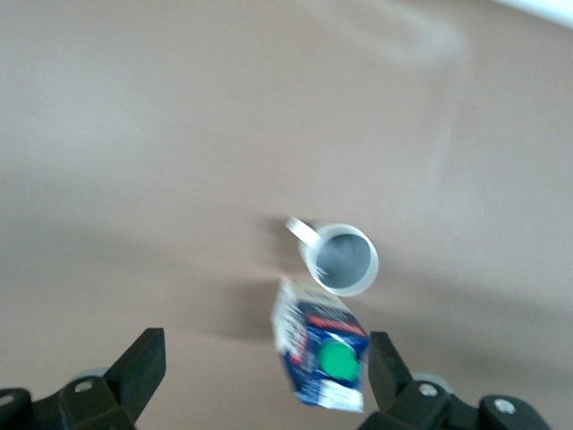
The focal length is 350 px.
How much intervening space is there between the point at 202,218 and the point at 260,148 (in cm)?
12.8

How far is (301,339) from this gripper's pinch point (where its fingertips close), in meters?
0.18

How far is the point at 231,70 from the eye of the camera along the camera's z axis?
1.574ft

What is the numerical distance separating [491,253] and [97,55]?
2.112 ft

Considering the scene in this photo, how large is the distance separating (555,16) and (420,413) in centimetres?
66.8

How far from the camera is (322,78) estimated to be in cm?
49.4

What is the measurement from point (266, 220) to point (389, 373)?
15.56 inches

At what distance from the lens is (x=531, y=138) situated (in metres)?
0.54

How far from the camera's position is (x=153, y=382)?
0.459 ft

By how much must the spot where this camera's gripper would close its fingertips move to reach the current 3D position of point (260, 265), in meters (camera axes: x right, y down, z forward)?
(-0.031, 0.006, 0.343)

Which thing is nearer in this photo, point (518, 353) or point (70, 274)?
point (70, 274)

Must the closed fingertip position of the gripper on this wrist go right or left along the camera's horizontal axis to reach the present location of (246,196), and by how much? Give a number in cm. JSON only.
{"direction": "left", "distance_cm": 5.1}

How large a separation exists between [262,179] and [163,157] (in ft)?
0.46

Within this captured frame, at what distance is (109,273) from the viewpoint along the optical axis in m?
0.49

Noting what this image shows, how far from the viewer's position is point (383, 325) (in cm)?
53.5

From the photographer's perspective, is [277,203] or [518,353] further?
[518,353]

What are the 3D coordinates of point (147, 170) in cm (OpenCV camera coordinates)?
(-19.7, -6.7, 47.9)

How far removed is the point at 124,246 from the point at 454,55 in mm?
555

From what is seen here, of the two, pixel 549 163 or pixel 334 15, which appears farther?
pixel 549 163

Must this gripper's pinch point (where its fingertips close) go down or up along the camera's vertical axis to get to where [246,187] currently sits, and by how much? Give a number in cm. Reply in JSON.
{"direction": "up", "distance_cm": 10.7}

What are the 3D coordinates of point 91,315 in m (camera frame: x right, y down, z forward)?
(-0.280, 0.137, 0.488)

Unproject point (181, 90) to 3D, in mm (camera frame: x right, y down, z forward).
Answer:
(-149, -177, 475)

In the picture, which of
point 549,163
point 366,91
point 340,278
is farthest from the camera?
point 549,163

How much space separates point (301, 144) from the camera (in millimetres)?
499

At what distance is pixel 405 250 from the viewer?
0.53m

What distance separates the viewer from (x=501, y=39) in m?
0.52

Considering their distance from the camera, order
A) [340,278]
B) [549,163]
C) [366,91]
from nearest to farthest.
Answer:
[340,278], [366,91], [549,163]
